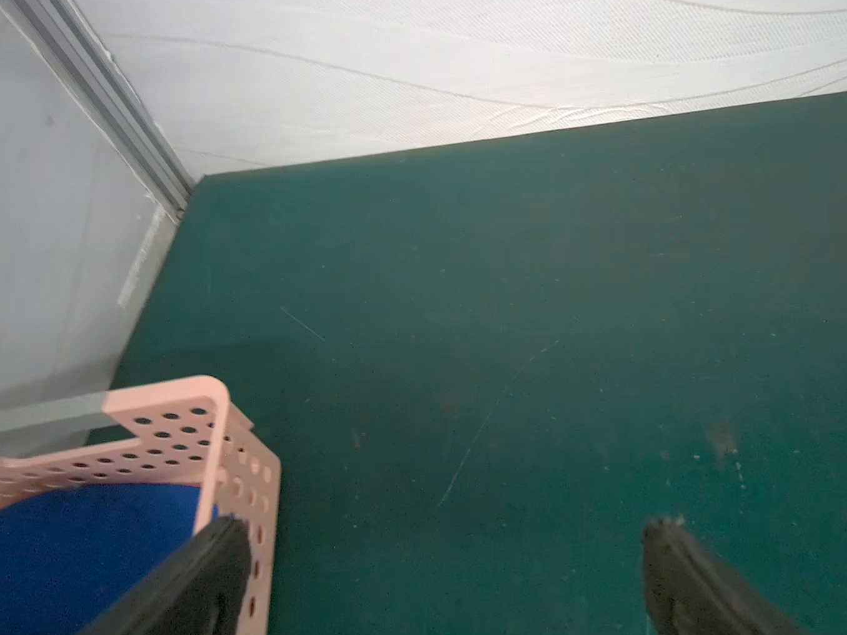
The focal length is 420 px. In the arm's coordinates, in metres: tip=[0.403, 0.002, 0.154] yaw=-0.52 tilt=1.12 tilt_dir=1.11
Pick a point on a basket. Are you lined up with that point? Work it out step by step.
Basket: at (160, 424)
Going straight down, the gripper lands at: (481, 598)
Offset right in the image ~ -0.155 m
Offset up in the image ~ 0.068 m
Image right, in the arm's axes = (cos(yaw), sin(yaw)) = (cos(-0.52), sin(-0.52)) = (0.868, -0.497)
Image up, in the arm's axes = (-sin(yaw), cos(yaw)) = (0.497, 0.868)
Move = offset right * image right + offset up * image up = -0.155 * (0.868, -0.497) + 0.068 * (0.497, 0.868) = (-0.101, 0.136) m
New position = tip + move = (0.403, 0.002) + (-0.101, 0.136) = (0.302, 0.138) m
Length of the move = sqrt((-0.101)**2 + 0.136**2) = 0.169 m
Lined up (within 0.02 m)? 0.169 >= 0.02, so no
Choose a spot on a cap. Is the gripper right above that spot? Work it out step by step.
Cap: at (65, 559)
Going straight down, the gripper lands at: (481, 598)
Offset right in the image ~ -0.223 m
Offset up in the image ~ 0.019 m
Image right, in the arm's axes = (cos(yaw), sin(yaw)) = (cos(-0.52), sin(-0.52)) = (0.868, -0.497)
Image up, in the arm's axes = (-sin(yaw), cos(yaw)) = (0.497, 0.868)
Move = offset right * image right + offset up * image up = -0.223 * (0.868, -0.497) + 0.019 * (0.497, 0.868) = (-0.184, 0.127) m
New position = tip + move = (0.403, 0.002) + (-0.184, 0.127) = (0.219, 0.129) m
Length of the move = sqrt((-0.184)**2 + 0.127**2) = 0.224 m
Lined up (within 0.02 m)? 0.224 >= 0.02, so no
